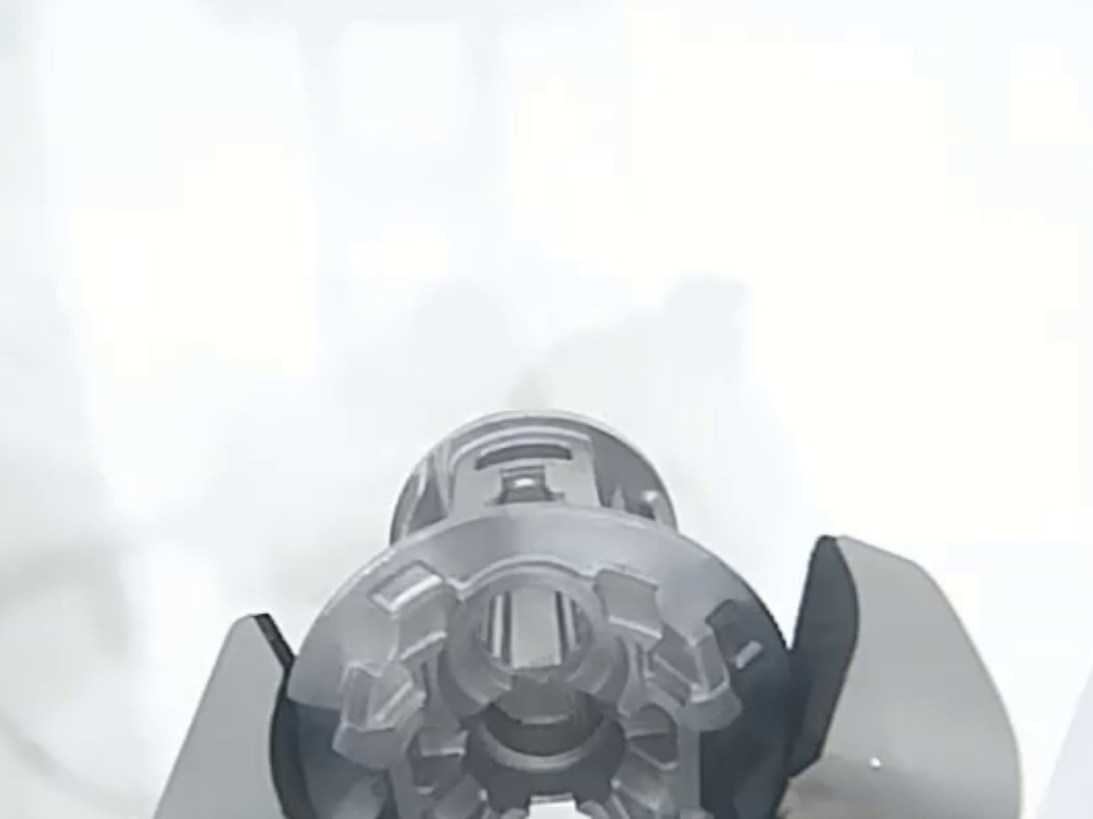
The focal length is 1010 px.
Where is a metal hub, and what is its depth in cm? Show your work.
Location: (517, 691)
Opposite edges: (360, 573), (707, 799)
Size in pixels = sqrt((707 - 360)^2 + (799 - 573)^2) = 414 px
Real size: about 4.4 cm
Depth = focal length * real size / size in pixels = 1010 * 4.4 / 414 = 10.7 cm
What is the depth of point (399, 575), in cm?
10.4
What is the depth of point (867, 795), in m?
0.091
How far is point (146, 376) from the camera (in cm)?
19.1
